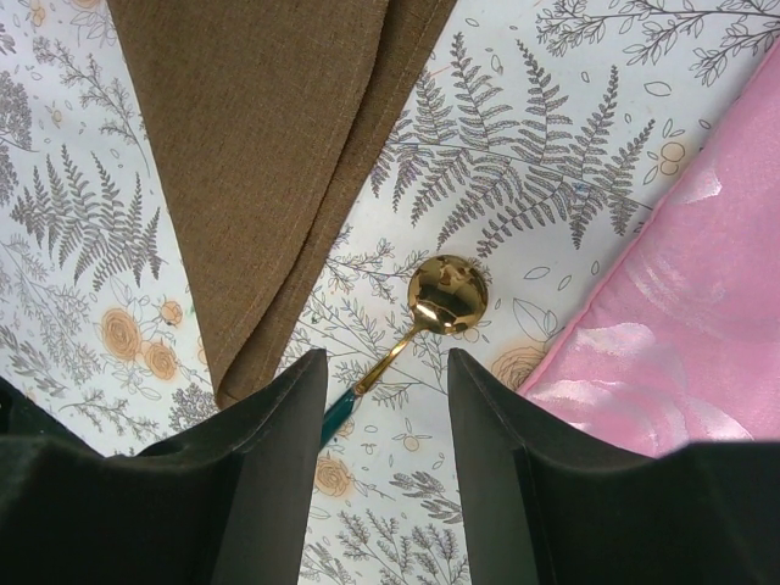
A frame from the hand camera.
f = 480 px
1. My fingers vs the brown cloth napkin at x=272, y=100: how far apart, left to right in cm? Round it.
left: 7 centimeters
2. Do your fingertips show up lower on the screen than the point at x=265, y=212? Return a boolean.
true
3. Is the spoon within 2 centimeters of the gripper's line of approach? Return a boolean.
false
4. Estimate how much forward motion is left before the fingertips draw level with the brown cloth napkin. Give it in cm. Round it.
17 centimeters
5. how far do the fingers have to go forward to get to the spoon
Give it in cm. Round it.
6 centimeters
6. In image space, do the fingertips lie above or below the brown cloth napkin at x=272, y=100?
below
